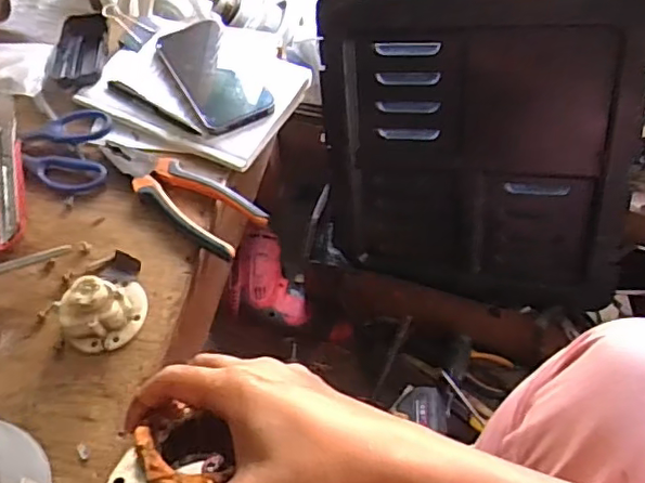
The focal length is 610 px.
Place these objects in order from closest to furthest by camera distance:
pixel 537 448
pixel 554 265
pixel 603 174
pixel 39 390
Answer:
pixel 537 448 → pixel 39 390 → pixel 603 174 → pixel 554 265

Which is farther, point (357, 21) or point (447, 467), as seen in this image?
point (357, 21)

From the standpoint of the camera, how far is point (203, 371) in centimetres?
31.7

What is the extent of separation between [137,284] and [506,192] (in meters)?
0.416

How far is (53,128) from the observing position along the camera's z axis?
0.642 m

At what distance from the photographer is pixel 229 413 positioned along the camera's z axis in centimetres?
30.4

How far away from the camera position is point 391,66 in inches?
26.35

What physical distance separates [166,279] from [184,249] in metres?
0.033

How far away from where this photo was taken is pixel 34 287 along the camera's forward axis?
55.9 cm

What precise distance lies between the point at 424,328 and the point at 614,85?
0.383 meters

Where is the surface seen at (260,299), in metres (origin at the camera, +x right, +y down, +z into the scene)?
(-0.084, 0.079, 0.841)

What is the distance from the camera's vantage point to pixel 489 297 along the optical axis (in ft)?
2.513

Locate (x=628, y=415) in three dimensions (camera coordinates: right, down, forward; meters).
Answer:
(0.183, 0.104, 0.360)

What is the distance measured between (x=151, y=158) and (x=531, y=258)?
449mm

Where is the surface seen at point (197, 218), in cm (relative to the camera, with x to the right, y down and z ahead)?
(-11.8, -2.2, 58.7)

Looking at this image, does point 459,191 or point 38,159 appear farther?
point 459,191

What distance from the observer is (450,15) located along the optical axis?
623 mm

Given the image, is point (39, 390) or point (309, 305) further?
point (309, 305)

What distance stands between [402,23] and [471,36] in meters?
0.073

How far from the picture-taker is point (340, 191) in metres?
0.767

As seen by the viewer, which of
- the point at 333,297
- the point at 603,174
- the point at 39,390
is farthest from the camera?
the point at 333,297

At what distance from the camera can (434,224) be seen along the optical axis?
743 millimetres

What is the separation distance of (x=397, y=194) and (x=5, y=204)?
419 mm
